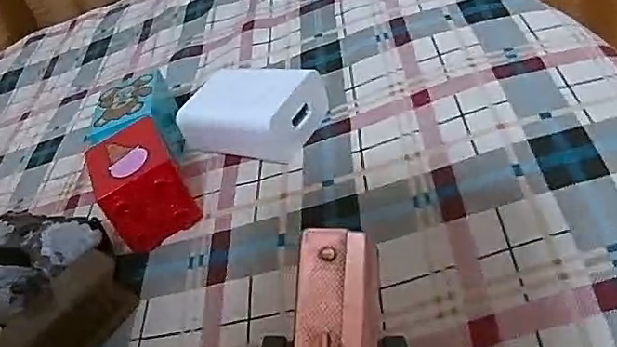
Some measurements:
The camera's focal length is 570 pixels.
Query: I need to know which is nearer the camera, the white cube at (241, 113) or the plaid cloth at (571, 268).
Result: The plaid cloth
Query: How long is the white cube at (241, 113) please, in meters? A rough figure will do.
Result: 0.06 meters
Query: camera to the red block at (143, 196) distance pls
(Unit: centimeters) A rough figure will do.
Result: 20 centimeters
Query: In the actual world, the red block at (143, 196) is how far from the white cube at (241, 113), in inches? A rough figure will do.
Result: 2 inches
